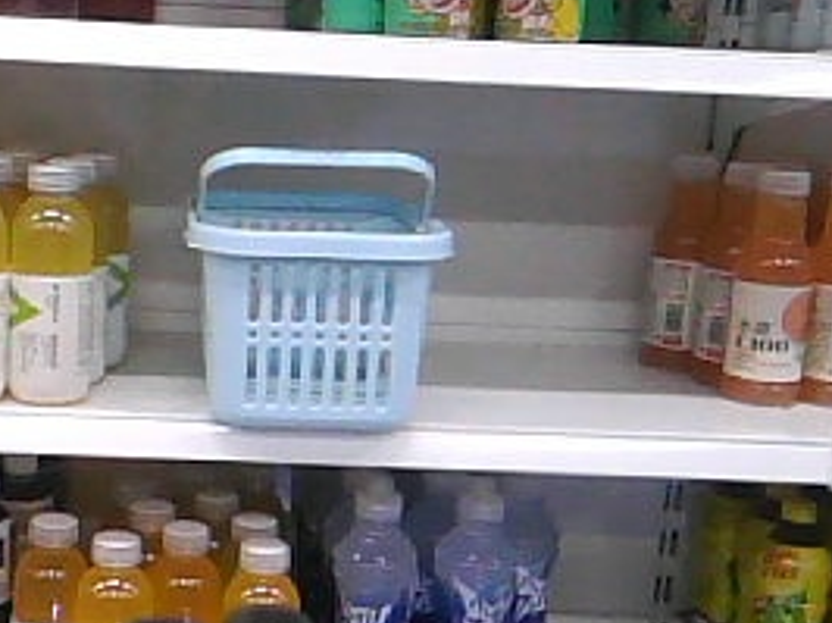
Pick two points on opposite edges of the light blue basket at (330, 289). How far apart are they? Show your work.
True size ≈ 16.5 cm
Endpoints: (201, 289), (430, 289)
Size in the image = 430 - 201 = 229 px
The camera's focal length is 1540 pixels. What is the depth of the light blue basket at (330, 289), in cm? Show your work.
Distance from the camera = focal length * true size / size in the image = 1540 * 16.5 / 229 = 111.0 cm
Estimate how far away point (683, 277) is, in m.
1.383
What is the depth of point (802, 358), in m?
1.284
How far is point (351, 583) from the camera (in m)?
1.267
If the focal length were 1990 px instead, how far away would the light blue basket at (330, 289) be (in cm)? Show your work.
Distance from the camera = focal length * true size / size in the image = 1990 * 16.5 / 229 = 143.4 cm
